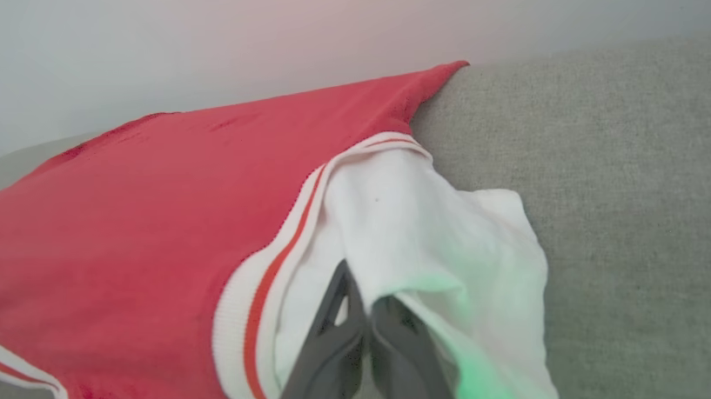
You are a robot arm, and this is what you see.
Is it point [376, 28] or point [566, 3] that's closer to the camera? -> point [566, 3]
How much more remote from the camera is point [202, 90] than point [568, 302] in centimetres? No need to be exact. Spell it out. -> thirty-five centimetres
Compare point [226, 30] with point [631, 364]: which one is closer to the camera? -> point [631, 364]
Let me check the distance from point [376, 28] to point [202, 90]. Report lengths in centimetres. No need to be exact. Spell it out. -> twenty-four centimetres
